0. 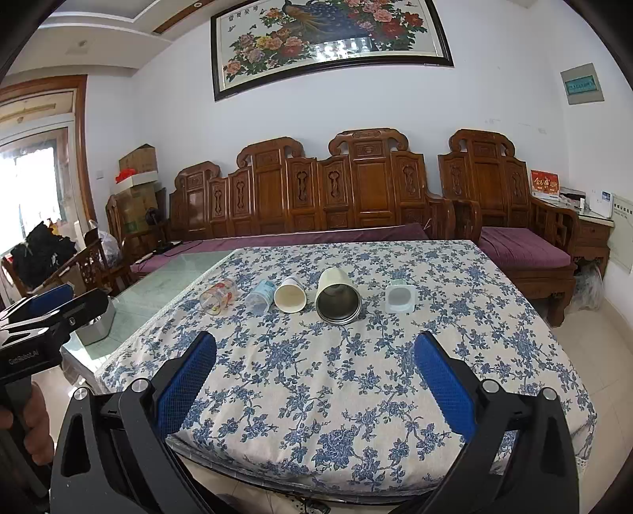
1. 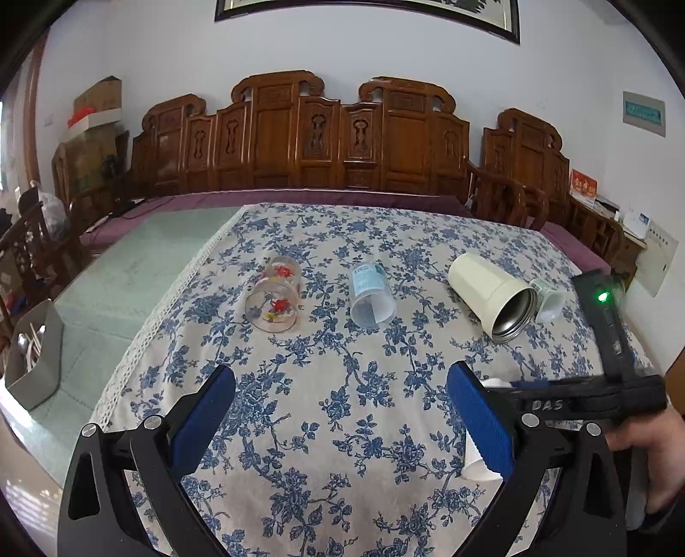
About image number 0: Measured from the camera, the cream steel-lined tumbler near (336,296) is 0.49 meters away.
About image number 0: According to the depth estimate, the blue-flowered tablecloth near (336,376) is 0.36 meters from the camera.
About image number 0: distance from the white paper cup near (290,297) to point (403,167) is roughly 1.26 meters
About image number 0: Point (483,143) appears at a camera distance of 1.17 meters.
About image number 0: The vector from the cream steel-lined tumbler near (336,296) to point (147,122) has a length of 2.65 meters.
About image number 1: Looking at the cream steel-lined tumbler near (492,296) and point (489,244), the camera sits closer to the cream steel-lined tumbler near (492,296).
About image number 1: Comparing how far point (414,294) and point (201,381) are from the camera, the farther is point (414,294).
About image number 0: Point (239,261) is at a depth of 0.89 meters.
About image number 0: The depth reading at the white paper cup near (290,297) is 0.54 meters.
